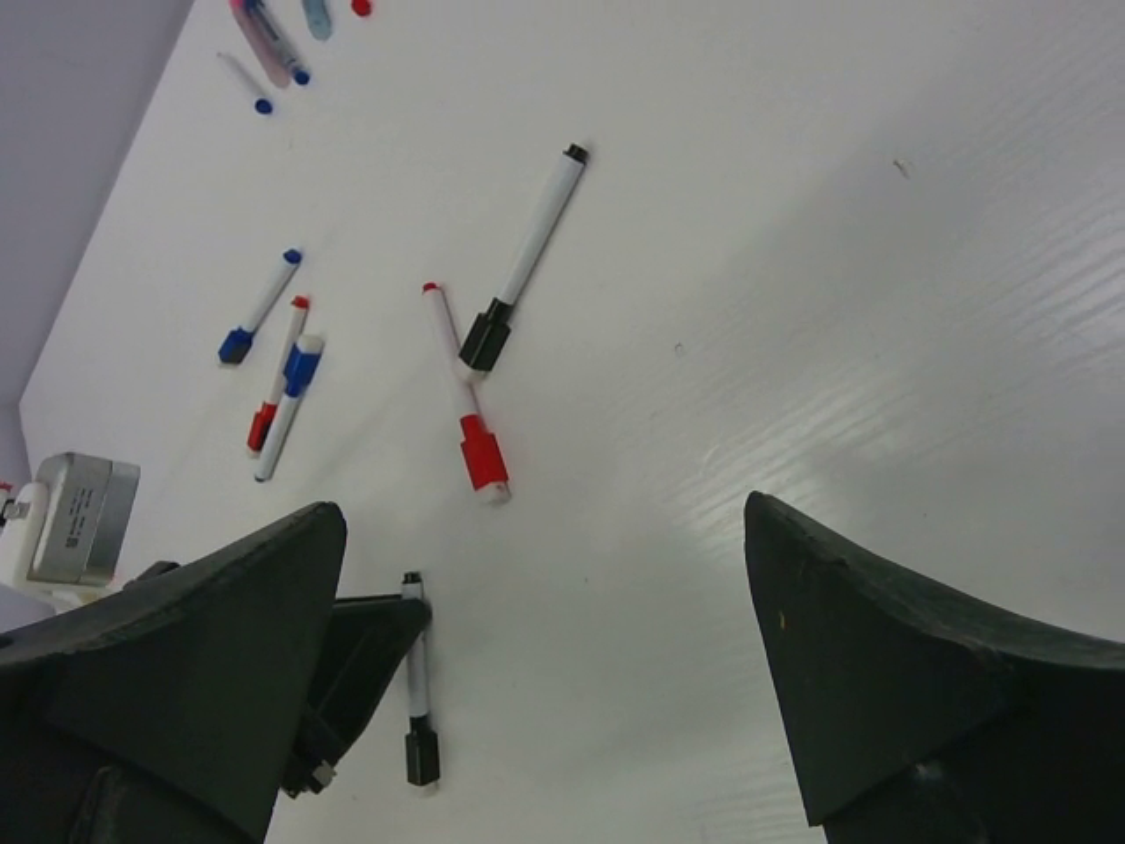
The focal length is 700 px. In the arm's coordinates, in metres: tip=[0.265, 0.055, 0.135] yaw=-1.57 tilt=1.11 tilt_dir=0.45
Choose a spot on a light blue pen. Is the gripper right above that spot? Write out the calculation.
Light blue pen: at (303, 78)
Going straight down, the gripper lands at: (774, 497)
Error right in the image ≈ -0.277 m
Error up in the image ≈ 0.245 m
Image right, in the arm's axes = (cos(yaw), sin(yaw)) = (cos(-1.57), sin(-1.57)) = (0.001, -1.000)
Image up, in the arm's axes = (-sin(yaw), cos(yaw)) = (1.000, 0.001)
Move = error right × image right + error up × image up = -0.277 × (0.001, -1.000) + 0.245 × (1.000, 0.001) = (0.245, 0.277) m
Target = tip + move = (0.265, 0.055) + (0.245, 0.277) = (0.510, 0.332) m
Length of the move = √(0.245² + 0.277²) = 0.370 m
Lined up (within 0.02 m)? 0.370 ≥ 0.02, so no
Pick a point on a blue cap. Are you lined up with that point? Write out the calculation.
Blue cap: at (236, 347)
Going straight down, the gripper lands at: (774, 497)
Error right in the image ≈ -0.360 m
Error up in the image ≈ 0.093 m
Image right, in the arm's axes = (cos(yaw), sin(yaw)) = (cos(-1.57), sin(-1.57)) = (0.001, -1.000)
Image up, in the arm's axes = (-sin(yaw), cos(yaw)) = (1.000, 0.001)
Move = error right × image right + error up × image up = -0.360 × (0.001, -1.000) + 0.093 × (1.000, 0.001) = (0.093, 0.360) m
Target = tip + move = (0.265, 0.055) + (0.093, 0.360) = (0.358, 0.415) m
Length of the move = √(0.093² + 0.360²) = 0.372 m
Lined up (within 0.02 m)? 0.372 ≥ 0.02, so no
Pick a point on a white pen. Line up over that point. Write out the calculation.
White pen: at (486, 338)
Going straight down, the gripper lands at: (774, 497)
Error right in the image ≈ -0.123 m
Error up in the image ≈ 0.068 m
Image right, in the arm's axes = (cos(yaw), sin(yaw)) = (cos(-1.57), sin(-1.57)) = (0.001, -1.000)
Image up, in the arm's axes = (-sin(yaw), cos(yaw)) = (1.000, 0.001)
Move = error right × image right + error up × image up = -0.123 × (0.001, -1.000) + 0.068 × (1.000, 0.001) = (0.068, 0.123) m
Target = tip + move = (0.265, 0.055) + (0.068, 0.123) = (0.333, 0.178) m
Length of the move = √(0.068² + 0.123²) = 0.141 m
Already lined up (within 0.02 m)? 0.141 ≥ 0.02, so no
